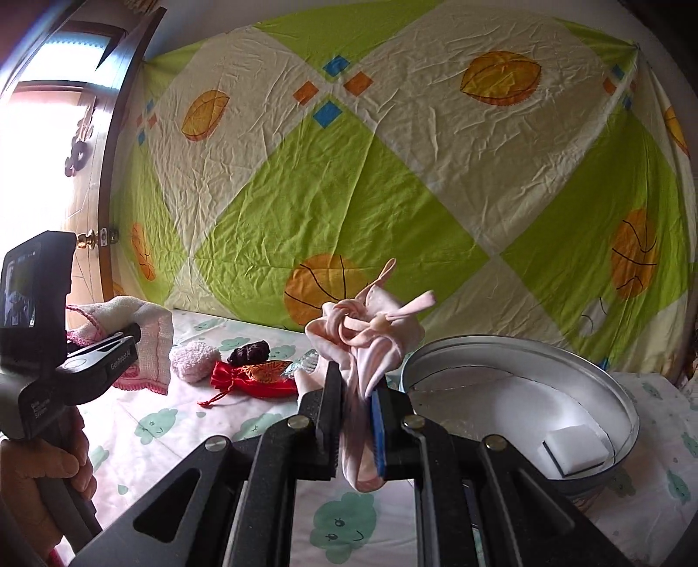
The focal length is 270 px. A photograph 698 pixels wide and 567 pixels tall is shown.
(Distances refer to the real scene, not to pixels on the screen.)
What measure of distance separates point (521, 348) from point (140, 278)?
3.051 ft

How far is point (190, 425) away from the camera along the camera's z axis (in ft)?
0.733

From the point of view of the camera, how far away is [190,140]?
0.418m

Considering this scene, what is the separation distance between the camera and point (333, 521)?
5.70 inches

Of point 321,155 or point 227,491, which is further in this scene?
point 321,155

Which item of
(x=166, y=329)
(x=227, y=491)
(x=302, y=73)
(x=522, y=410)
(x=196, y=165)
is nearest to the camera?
(x=227, y=491)

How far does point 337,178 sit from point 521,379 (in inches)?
15.72

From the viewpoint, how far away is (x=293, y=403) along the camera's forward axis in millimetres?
289

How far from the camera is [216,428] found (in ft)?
0.752

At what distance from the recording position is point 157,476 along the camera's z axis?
147 millimetres

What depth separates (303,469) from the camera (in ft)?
0.217

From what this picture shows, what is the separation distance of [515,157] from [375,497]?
432mm

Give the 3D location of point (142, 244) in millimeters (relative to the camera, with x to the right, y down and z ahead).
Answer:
(-567, -150, 552)

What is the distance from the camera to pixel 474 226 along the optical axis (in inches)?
13.15

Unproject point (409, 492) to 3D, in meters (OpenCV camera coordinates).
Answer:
(0.047, 0.156, 0.174)

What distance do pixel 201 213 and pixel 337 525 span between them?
535mm

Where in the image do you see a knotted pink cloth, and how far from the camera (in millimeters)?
(371, 332), 112 millimeters
